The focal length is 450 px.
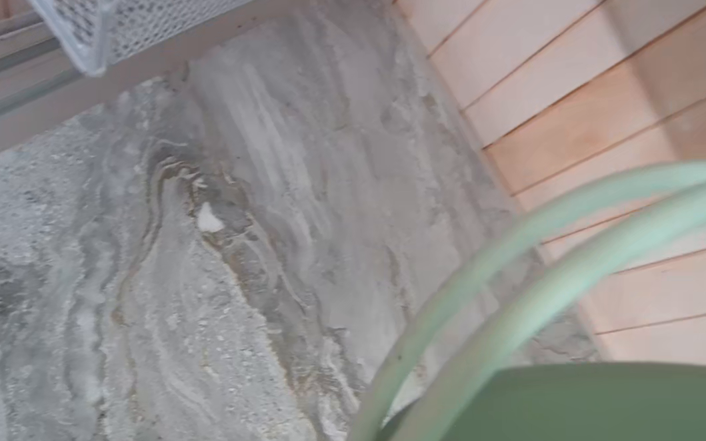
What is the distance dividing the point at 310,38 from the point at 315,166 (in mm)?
120

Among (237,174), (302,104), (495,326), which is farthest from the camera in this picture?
(302,104)

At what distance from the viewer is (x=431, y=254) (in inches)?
17.65

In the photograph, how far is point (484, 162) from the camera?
1.775 ft

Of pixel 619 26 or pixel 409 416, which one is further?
pixel 619 26

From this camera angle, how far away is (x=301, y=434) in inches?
12.60

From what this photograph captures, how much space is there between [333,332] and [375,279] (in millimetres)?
65

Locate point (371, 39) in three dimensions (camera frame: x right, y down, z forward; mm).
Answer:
(17, -167, 494)

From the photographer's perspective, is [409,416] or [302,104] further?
[302,104]

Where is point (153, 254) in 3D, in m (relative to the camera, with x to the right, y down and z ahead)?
(-0.139, 0.024, 0.307)

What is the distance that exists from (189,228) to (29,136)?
109mm

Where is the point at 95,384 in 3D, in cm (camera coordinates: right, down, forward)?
(-16.1, 9.6, 26.2)

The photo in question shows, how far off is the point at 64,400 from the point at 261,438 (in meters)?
0.128

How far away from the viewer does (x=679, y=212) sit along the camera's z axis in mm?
63

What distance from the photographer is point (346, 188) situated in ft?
1.365

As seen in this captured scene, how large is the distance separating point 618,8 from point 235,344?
428 mm

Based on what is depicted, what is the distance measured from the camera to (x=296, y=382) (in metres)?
0.331

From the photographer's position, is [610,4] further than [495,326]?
Yes

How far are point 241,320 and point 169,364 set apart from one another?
0.189ft

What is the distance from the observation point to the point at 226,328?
31.7 cm

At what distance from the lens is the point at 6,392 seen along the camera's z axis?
0.238 m

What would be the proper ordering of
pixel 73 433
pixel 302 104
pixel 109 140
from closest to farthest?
pixel 73 433
pixel 109 140
pixel 302 104

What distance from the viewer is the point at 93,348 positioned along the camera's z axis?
268 mm
